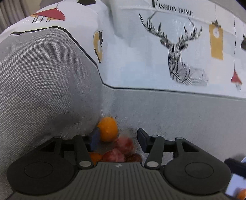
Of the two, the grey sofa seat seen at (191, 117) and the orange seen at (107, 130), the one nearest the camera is the orange.
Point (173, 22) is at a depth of 23 centimetres.
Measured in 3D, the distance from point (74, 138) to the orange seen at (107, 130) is 8 centimetres.
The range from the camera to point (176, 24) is 23 centimetres.
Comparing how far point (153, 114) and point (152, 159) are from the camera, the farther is point (153, 114).
